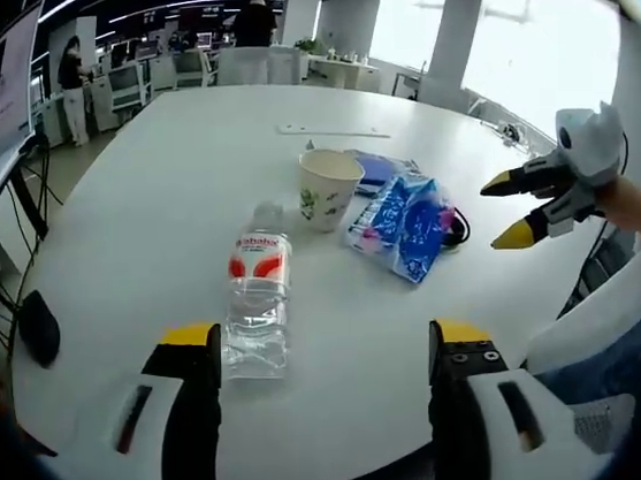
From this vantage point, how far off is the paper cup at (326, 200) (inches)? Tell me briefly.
Seen from the camera, the paper cup at (326, 200) lies at a depth of 10.3 inches.

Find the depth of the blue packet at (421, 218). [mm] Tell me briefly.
The range from the camera to the blue packet at (421, 218) is 297 millimeters.

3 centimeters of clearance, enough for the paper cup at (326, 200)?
no

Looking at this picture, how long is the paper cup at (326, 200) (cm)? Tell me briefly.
The overall length of the paper cup at (326, 200) works out to 9.8 centimeters.

